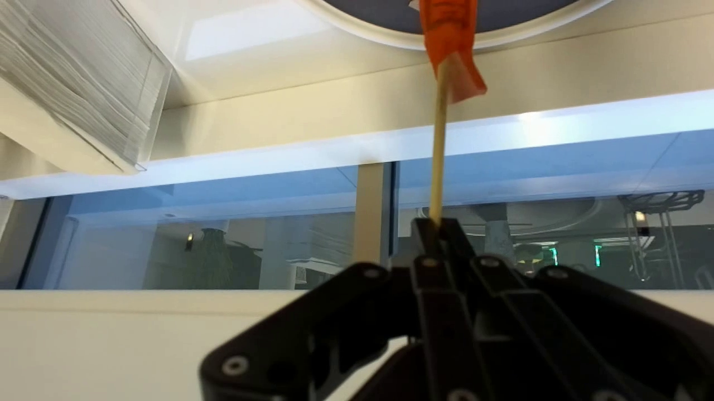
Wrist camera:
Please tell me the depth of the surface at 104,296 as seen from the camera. Roughly 746 millimeters.
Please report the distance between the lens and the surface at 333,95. Roughly 617 millimeters.
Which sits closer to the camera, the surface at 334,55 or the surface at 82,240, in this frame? The surface at 334,55.
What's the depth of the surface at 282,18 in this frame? Roughly 519 millimeters.
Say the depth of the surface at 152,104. Roughly 578 millimeters.
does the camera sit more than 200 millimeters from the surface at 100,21 Yes.
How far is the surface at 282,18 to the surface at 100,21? Roughly 213 millimeters.
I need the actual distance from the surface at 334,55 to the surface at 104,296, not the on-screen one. Roughly 597 millimeters.
